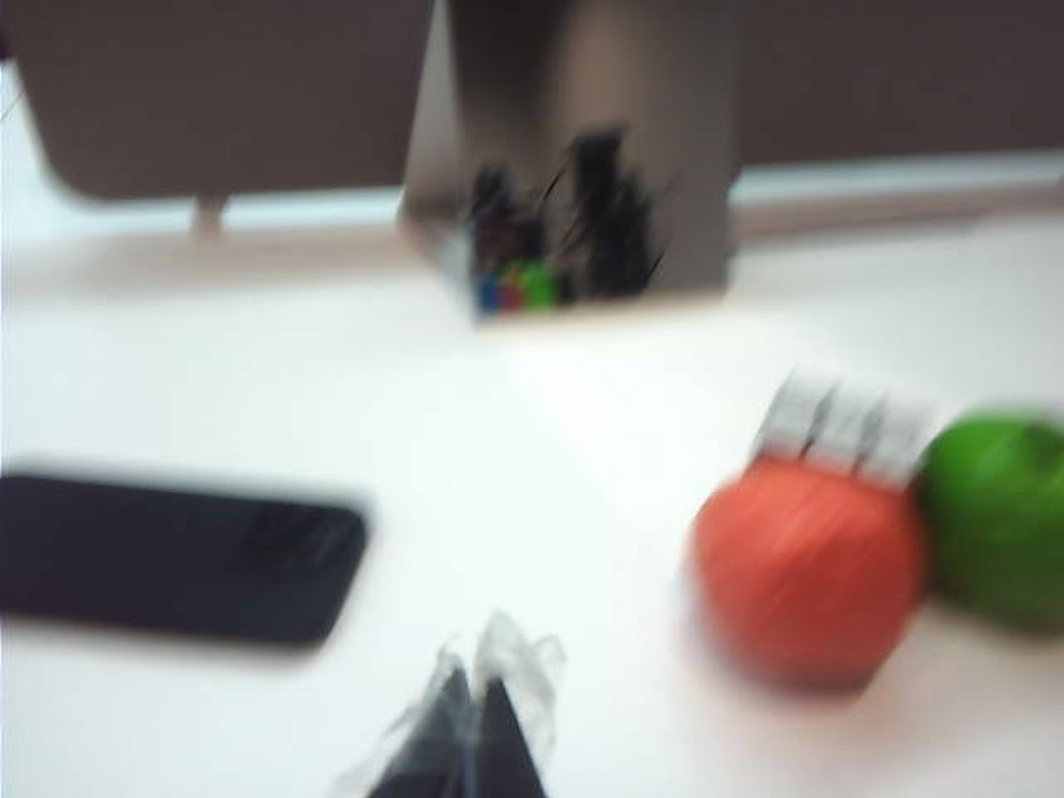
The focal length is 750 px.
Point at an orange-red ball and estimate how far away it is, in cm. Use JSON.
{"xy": [807, 552], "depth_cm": 22.4}
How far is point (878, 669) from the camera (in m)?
0.267
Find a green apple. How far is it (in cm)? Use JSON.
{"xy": [991, 481], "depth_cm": 26.1}
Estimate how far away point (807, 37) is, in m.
0.699
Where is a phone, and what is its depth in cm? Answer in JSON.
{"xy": [117, 556], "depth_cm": 27.9}
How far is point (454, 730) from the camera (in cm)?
8.5
